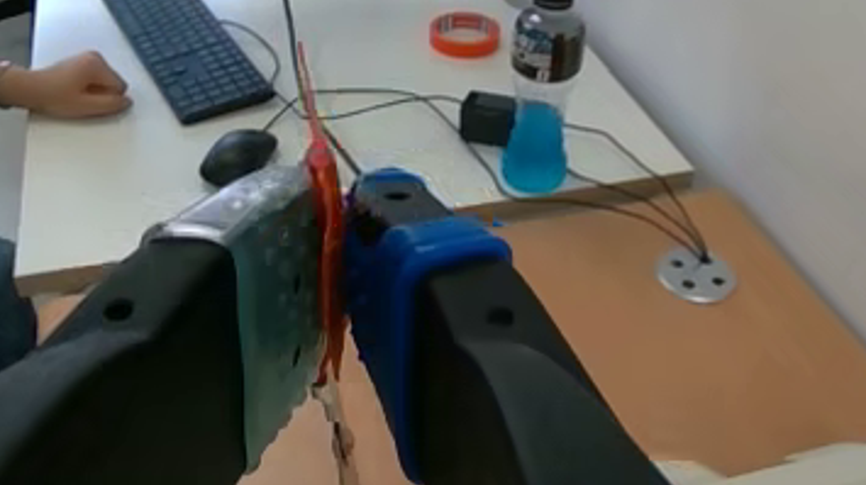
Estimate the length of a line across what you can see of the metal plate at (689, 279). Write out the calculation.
Actual span: about 7.1 cm
Edge pixels: (657, 268), (733, 287)
Apparent span = sqrt((733 - 657)^2 + (287 - 268)^2) = 78 px
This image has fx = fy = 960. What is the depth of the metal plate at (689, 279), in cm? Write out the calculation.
Distance from the camera = focal length * actual span / apparent span = 960 * 7.1 / 78 = 87.4 cm
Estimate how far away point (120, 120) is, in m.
1.066
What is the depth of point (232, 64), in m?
1.140
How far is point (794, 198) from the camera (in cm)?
90.9
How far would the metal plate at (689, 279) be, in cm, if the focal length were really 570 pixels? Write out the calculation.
Distance from the camera = focal length * actual span / apparent span = 570 * 7.1 / 78 = 51.9 cm
